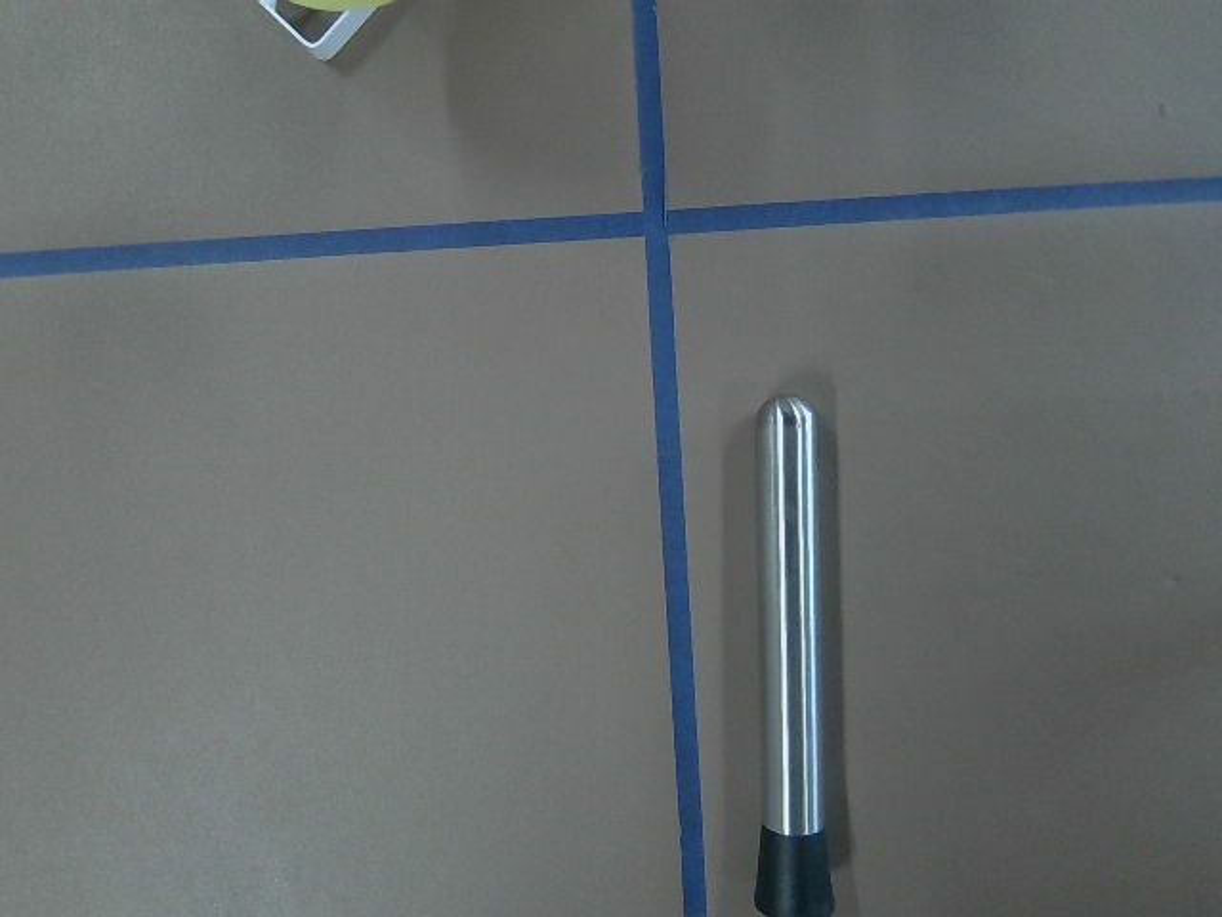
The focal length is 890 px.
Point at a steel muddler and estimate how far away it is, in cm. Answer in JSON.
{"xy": [791, 631], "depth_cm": 35.6}
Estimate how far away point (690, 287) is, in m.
0.361
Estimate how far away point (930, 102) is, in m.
0.354
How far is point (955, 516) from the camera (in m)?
0.367
